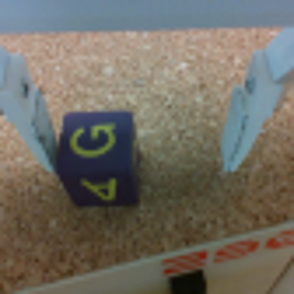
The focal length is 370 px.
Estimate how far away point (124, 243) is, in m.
0.18
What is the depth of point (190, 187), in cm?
19.2
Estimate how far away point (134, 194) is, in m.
0.18
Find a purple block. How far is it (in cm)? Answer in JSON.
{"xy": [96, 162], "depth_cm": 16.4}
